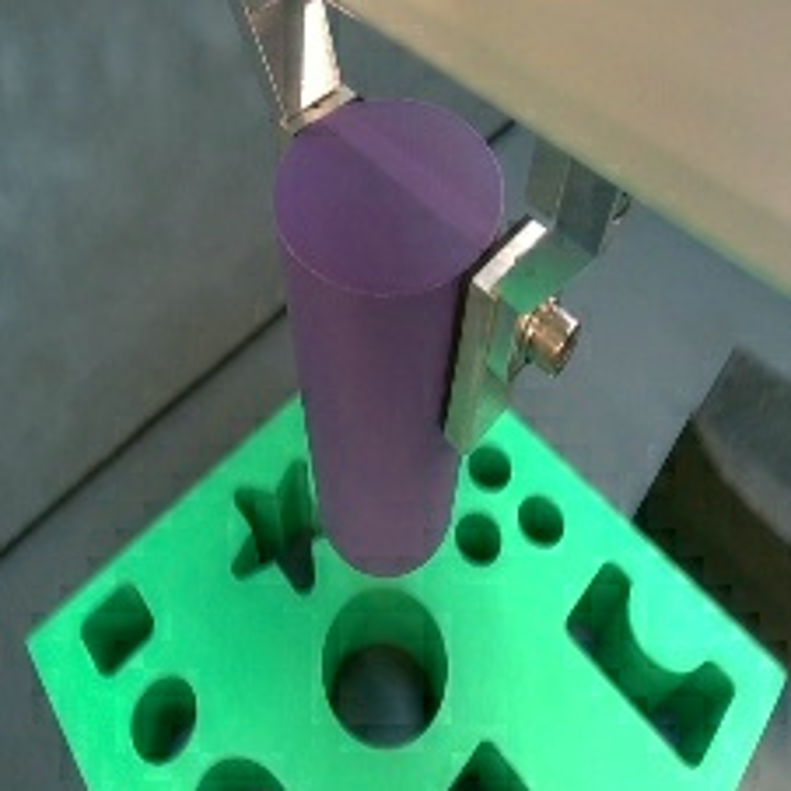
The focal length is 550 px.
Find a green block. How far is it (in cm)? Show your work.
Location: (607, 715)
Edges: (33, 647), (761, 647)
Apparent size = 761 - 33 = 728 px
True size ≈ 31.1 cm
Distance from the camera = focal length × true size / apparent size = 550 × 31.1 / 728 = 23.5 cm
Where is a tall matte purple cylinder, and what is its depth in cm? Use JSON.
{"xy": [383, 208], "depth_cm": 11.2}
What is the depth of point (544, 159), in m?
0.102
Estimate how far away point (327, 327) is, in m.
0.111
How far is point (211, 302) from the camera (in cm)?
36.6
